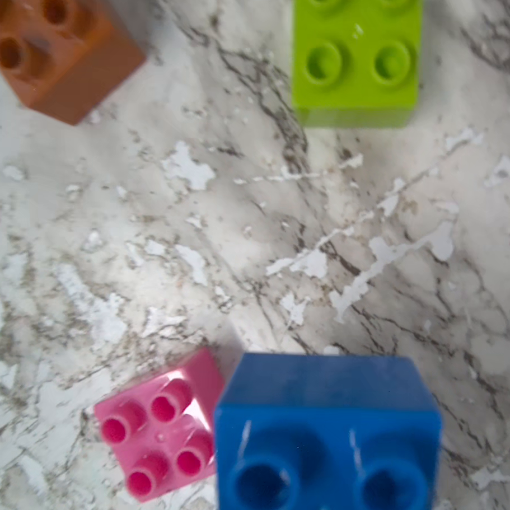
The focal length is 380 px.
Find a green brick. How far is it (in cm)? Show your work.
Location: (357, 33)
Edge pixels: (292, 42), (421, 44)
Apparent size = √((421 − 292)² + (44 − 42)²) = 129 px
Real size ≈ 3.2 cm
Distance from the camera = focal length × real size / apparent size = 380 × 3.2 / 129 = 9.4 cm
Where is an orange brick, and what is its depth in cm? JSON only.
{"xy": [42, 28], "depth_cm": 9.8}
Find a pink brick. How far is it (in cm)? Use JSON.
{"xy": [160, 424], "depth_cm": 10.5}
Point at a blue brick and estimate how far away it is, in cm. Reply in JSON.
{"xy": [326, 481], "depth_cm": 6.1}
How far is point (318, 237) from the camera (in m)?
0.119
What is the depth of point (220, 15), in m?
0.113
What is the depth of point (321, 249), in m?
0.119
